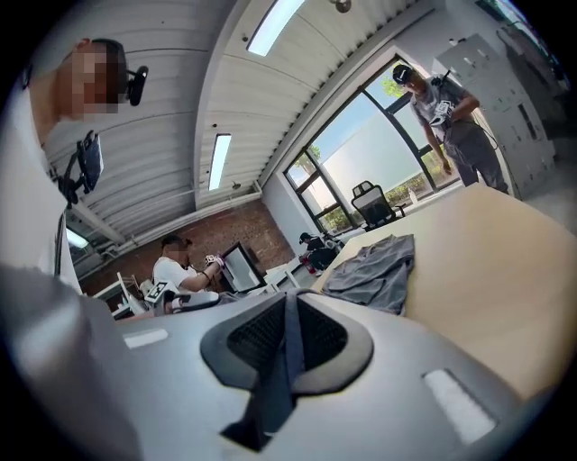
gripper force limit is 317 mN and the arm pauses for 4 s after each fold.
Query: Does pixel (180, 300) or pixel (340, 216) sit farther from the camera?
Result: Of pixel (180, 300) and pixel (340, 216), the more remote from the camera is pixel (340, 216).
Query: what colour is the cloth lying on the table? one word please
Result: grey
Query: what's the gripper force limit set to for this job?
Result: 317 mN
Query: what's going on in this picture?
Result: it's a fisheye view of a bright room with a few people around, where a piece of cloth lies on a table in front of a gripper.
Query: I need to know which is nearer the camera, pixel (255, 217) or the garment @ (373, 266).
Result: Between pixel (255, 217) and the garment @ (373, 266), the one closer to the camera is the garment @ (373, 266).
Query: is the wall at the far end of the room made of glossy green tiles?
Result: no, it's brown brick
